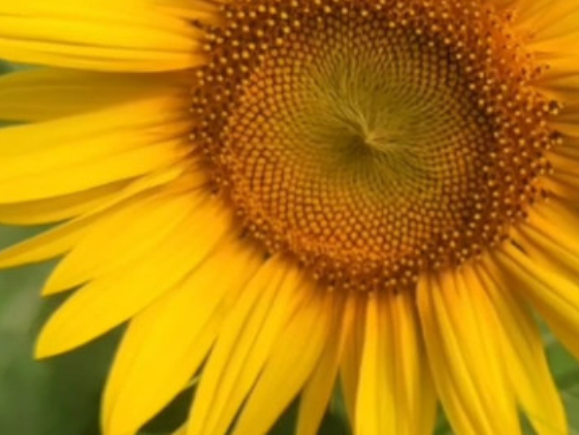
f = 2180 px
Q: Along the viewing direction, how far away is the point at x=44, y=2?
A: about 48.9 centimeters
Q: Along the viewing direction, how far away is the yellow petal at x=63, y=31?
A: about 48.9 centimeters
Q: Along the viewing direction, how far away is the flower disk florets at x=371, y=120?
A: about 53.3 centimeters
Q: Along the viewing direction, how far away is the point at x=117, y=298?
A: about 50.7 centimeters
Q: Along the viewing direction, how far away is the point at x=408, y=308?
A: about 53.6 centimeters
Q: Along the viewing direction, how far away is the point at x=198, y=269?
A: about 52.9 centimeters
